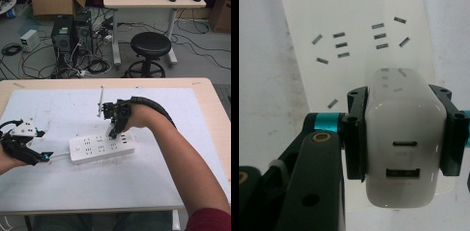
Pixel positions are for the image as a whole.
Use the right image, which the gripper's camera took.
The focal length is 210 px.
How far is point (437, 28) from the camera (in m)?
0.16
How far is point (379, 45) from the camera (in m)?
0.13
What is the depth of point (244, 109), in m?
0.17
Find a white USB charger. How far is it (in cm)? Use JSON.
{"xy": [404, 140], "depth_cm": 8.7}
